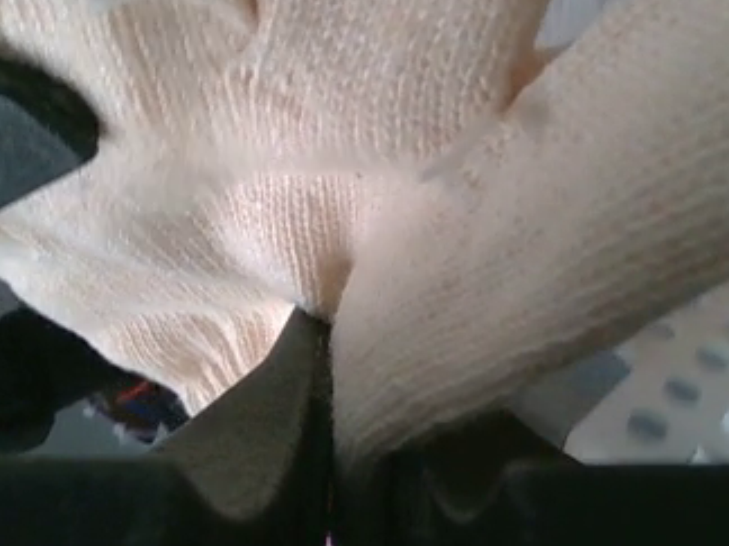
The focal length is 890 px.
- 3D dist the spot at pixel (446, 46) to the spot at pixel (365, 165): 0.8 in.
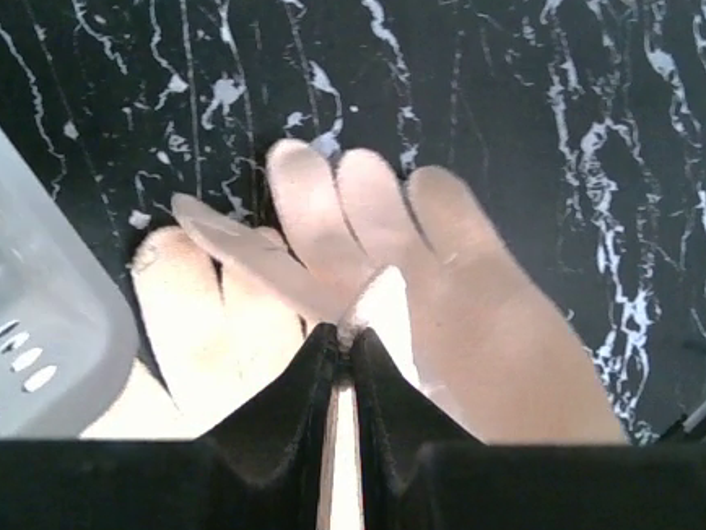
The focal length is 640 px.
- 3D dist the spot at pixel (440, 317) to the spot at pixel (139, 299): 4.1 in.
